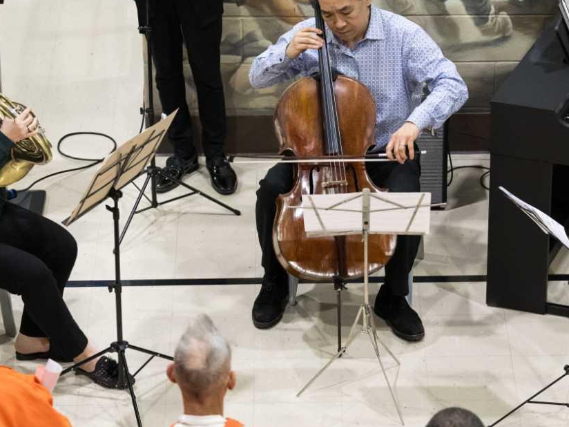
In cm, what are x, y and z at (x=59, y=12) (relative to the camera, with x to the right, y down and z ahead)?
(-112, -100, 797)

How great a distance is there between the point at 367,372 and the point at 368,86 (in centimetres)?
103

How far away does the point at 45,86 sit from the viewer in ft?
24.2

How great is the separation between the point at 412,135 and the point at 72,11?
3049 millimetres

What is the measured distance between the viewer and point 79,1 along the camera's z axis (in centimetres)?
807

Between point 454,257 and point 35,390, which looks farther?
point 454,257

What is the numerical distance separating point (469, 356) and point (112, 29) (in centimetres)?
305

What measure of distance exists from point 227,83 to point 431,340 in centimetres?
167

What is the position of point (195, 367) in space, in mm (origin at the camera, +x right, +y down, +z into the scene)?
(-203, 350, 3672)

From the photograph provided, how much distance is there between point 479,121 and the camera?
6.84 metres

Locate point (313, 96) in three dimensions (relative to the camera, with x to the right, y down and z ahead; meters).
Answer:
(0.10, -0.39, 5.38)

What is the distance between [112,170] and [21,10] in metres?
3.53

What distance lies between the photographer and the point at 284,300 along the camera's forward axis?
19.1ft

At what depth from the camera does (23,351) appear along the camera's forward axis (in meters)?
5.55

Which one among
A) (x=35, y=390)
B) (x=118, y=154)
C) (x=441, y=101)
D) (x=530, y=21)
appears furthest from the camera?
(x=530, y=21)

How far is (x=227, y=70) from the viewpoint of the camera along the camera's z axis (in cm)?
673

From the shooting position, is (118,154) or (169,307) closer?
(118,154)

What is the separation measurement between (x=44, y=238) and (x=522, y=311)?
1.73 m

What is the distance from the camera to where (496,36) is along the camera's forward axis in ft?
21.9

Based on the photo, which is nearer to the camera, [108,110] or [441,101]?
[441,101]

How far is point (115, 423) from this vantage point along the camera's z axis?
5232 millimetres

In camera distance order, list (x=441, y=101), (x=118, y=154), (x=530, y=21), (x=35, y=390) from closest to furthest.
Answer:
(x=35, y=390), (x=118, y=154), (x=441, y=101), (x=530, y=21)

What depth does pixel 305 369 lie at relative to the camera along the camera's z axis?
5507 mm
